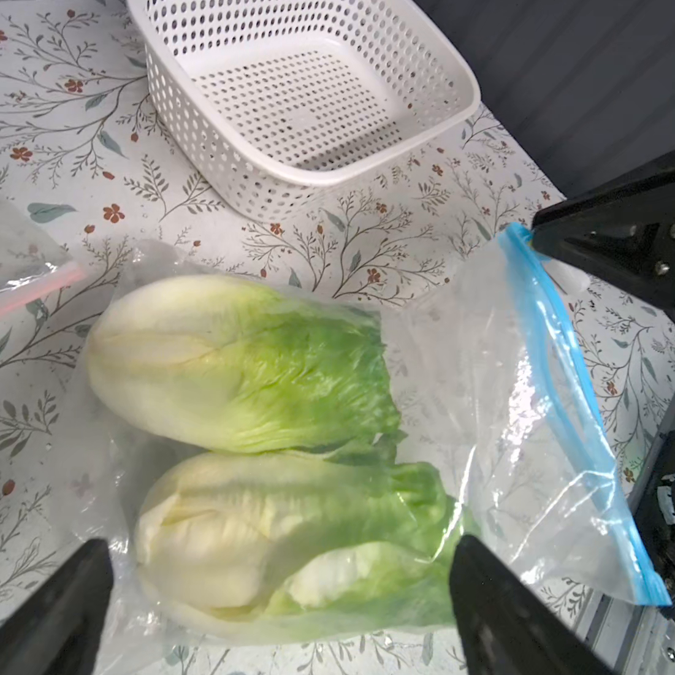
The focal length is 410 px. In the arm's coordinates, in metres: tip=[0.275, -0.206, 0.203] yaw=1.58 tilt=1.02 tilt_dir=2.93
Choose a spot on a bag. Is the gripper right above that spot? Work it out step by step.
Bag: pixel (387, 430)
Going straight down, the gripper lands at: (198, 565)
Gap right in the image ≈ 0.095 m
Gap up in the image ≈ 0.060 m
Image right, in the arm's axes = (cos(yaw), sin(yaw)) = (cos(1.58), sin(1.58)) = (-0.009, 1.000)
Image up, in the arm's axes = (-sin(yaw), cos(yaw)) = (-1.000, -0.009)
Move = gap right × image right + gap up × image up = 0.095 × (-0.009, 1.000) + 0.060 × (-1.000, -0.009) = (-0.061, 0.094) m
New position = tip + move = (0.275, -0.206) + (-0.061, 0.094) = (0.214, -0.112) m
Length of the move = √((-0.061)² + 0.094²) = 0.112 m
Lined up (within 0.02 m)? 0.112 ≥ 0.02, so no
